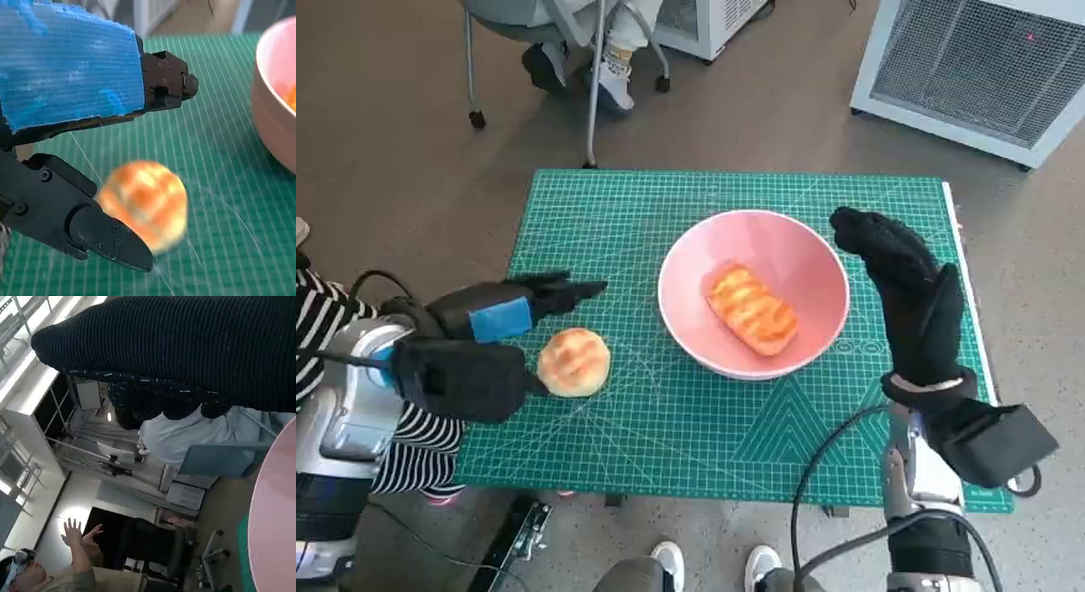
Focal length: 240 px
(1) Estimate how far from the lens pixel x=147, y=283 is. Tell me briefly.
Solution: The camera sees pixel x=147, y=283 at a depth of 200 mm.
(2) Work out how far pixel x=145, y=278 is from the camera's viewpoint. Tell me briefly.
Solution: Along the camera's viewing axis, pixel x=145, y=278 is 202 mm out.
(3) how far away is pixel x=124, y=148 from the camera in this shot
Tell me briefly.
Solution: The distance between the lens and pixel x=124, y=148 is 285 mm.
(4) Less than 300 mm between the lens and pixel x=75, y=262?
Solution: yes
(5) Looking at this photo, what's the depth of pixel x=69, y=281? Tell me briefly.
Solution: Relative to the camera, pixel x=69, y=281 sits at a depth of 200 mm.
